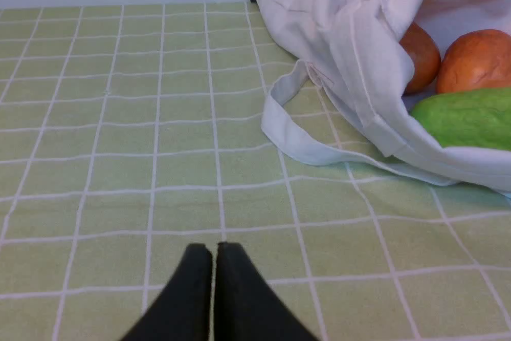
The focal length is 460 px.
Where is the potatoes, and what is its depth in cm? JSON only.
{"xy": [422, 57], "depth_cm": 35.5}
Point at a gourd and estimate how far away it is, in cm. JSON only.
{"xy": [473, 118], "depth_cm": 28.5}
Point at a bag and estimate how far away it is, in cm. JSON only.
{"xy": [334, 39], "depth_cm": 31.1}
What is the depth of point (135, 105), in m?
0.393
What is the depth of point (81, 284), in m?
0.266
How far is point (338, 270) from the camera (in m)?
0.268
